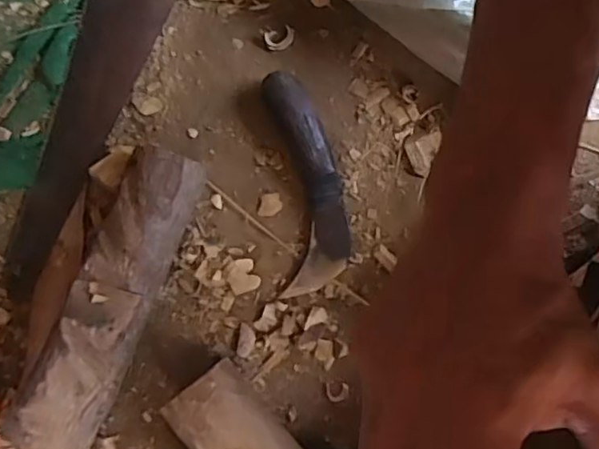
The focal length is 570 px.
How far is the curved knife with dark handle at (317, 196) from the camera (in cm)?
57.2
